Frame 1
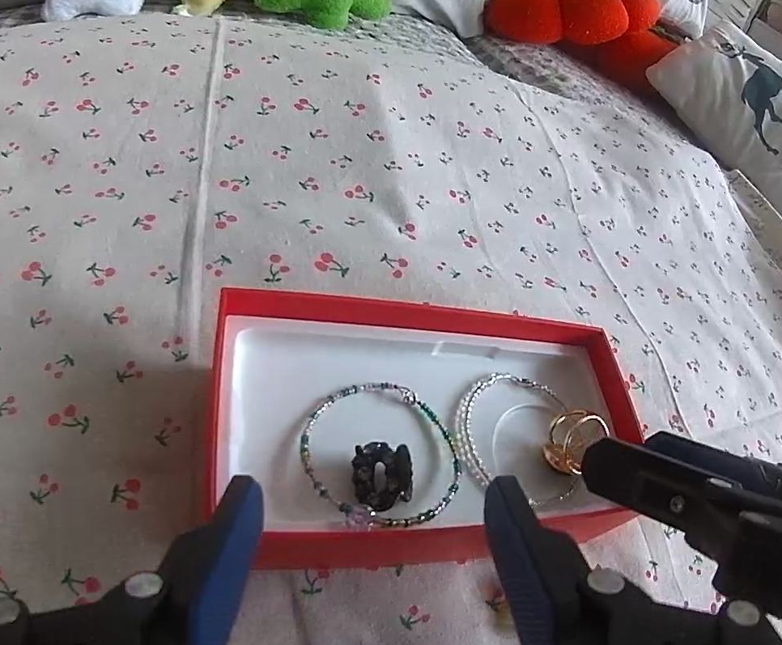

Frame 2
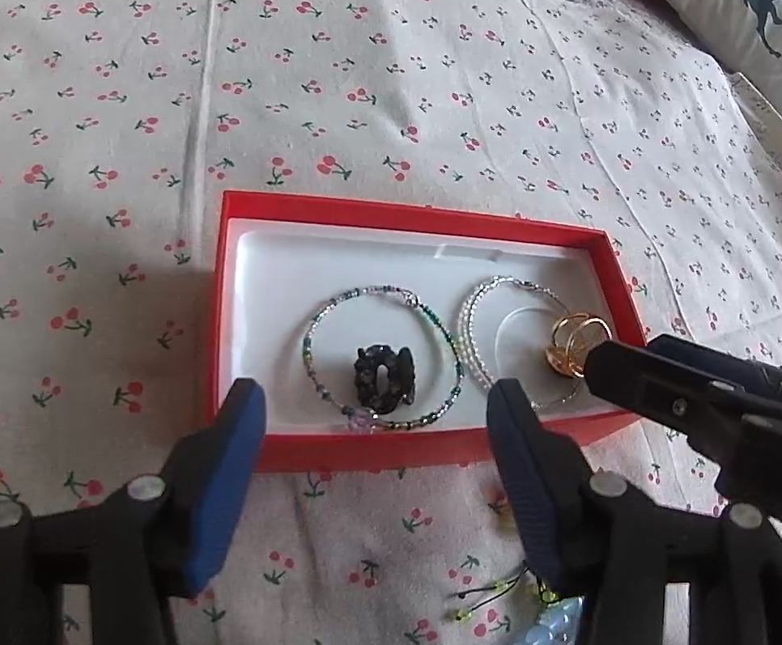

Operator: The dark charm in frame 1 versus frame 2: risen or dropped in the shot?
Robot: dropped
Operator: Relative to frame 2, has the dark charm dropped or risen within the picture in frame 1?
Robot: dropped
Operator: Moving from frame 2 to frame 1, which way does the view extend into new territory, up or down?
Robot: up
